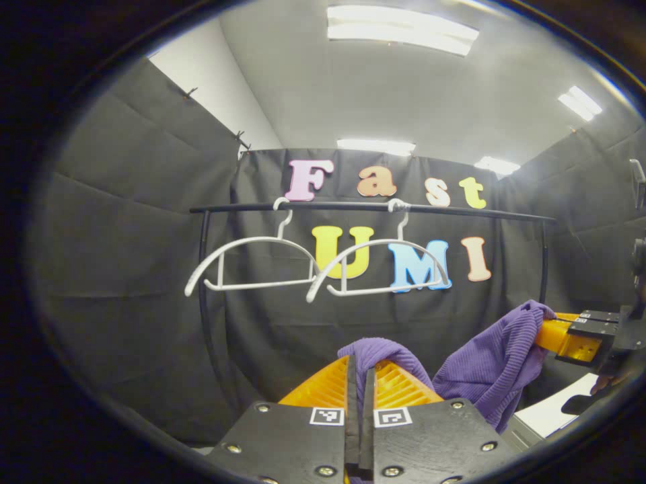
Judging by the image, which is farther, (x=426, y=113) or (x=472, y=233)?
(x=426, y=113)

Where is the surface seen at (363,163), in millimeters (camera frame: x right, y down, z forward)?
(240, -561, 1240)

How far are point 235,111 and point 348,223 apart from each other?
5.814ft

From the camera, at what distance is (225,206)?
0.467 metres

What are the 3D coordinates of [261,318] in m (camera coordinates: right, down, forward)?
(-0.321, 0.430, 0.995)

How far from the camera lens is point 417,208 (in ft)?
1.326

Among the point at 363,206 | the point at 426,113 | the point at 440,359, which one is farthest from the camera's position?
the point at 426,113

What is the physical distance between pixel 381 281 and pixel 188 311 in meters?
0.987

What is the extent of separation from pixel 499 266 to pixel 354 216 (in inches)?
34.52

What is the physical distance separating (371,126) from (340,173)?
1781 millimetres

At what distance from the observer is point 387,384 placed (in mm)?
85

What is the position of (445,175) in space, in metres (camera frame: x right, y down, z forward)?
(0.717, -0.458, 1.076)

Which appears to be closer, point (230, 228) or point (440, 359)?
point (440, 359)

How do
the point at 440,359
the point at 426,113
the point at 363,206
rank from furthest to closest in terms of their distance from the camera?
the point at 426,113, the point at 440,359, the point at 363,206

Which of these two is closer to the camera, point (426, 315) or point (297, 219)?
point (426, 315)

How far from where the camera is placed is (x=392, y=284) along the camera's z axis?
1.002 meters

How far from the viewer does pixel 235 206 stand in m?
0.462

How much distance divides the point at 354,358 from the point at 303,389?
0.135ft

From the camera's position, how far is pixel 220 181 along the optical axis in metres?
1.168

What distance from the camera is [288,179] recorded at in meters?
1.298

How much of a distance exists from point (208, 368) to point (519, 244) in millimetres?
1899

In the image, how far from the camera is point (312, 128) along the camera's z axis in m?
2.668

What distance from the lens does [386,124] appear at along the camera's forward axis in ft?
7.547
